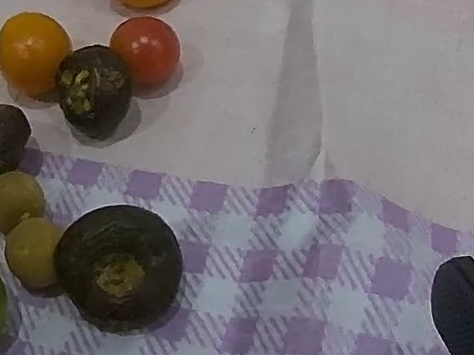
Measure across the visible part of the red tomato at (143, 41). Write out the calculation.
True size ≈ 3.1 cm
Edges: (128, 19), (168, 78)
Apparent size = sqrt((168 - 128)^2 + (78 - 19)^2) = 71 px
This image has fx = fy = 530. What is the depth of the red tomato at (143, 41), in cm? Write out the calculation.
Distance from the camera = focal length * true size / apparent size = 530 * 3.1 / 71 = 23.1 cm
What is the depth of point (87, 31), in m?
0.261
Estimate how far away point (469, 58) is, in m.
0.237
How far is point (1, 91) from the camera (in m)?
0.236
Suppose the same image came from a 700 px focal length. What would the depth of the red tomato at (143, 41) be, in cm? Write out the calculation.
Distance from the camera = focal length * true size / apparent size = 700 * 3.1 / 71 = 30.6 cm
